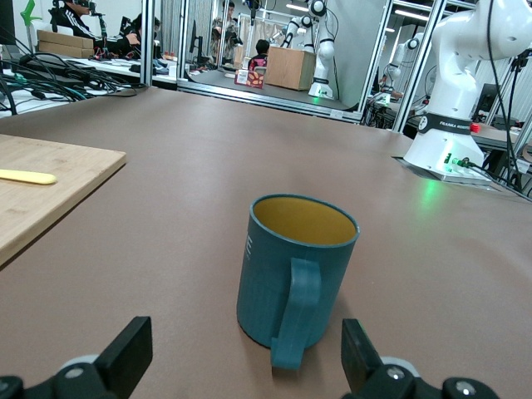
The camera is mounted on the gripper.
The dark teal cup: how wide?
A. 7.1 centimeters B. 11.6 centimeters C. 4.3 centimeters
A. 7.1 centimeters
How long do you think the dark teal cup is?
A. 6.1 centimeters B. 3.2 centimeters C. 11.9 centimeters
C. 11.9 centimeters
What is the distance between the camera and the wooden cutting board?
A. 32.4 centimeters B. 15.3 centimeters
A. 32.4 centimeters
